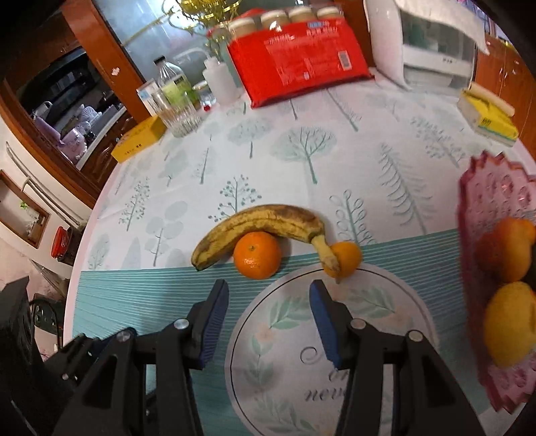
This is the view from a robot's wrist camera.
**Question:** The larger orange at <257, 254> is the target. Which way does the small orange fruit at <346, 258> have to move in the image to reach it, right or left?
Options: left | right
**Answer:** left

**Question:** Does the larger orange at <257, 254> have a width larger than 8 centimeters?
Options: No | Yes
**Answer:** No

